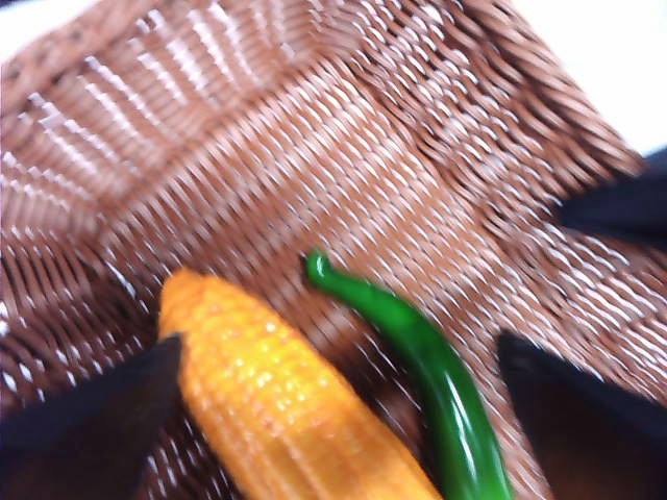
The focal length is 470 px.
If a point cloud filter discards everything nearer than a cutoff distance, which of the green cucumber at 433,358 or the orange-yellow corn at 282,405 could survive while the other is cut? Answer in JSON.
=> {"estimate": "the green cucumber"}
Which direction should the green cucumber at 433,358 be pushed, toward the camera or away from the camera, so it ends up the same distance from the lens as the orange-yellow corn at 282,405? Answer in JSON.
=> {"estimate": "toward the camera"}
